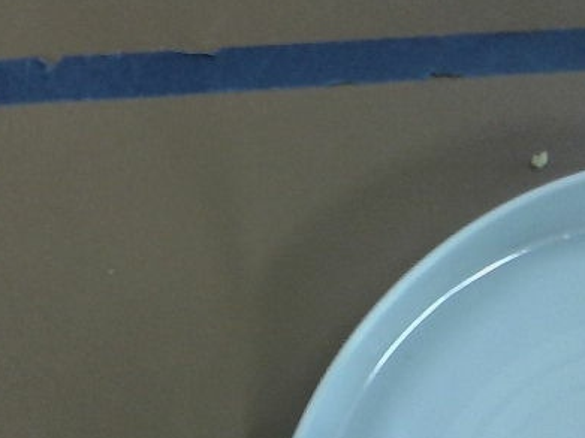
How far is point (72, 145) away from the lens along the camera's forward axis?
0.495ft

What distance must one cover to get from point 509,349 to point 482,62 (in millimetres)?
66

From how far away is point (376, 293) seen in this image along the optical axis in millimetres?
160

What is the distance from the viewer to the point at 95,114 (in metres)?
0.152

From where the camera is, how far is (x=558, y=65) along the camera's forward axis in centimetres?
16.6

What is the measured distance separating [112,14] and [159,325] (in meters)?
0.069

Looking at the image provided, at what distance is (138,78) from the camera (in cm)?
15.3

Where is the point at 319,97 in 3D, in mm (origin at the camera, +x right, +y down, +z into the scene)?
(6, -27, 159)

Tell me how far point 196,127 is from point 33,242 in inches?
1.71

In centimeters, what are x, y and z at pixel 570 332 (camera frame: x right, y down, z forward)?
(6.2, 2.5, 15.7)

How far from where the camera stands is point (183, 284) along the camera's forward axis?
6.05 inches

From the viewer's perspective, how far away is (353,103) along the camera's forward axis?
0.524ft

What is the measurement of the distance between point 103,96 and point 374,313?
0.246 feet

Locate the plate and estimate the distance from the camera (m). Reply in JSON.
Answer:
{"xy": [537, 398], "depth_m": 0.156}

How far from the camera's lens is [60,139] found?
0.150 metres
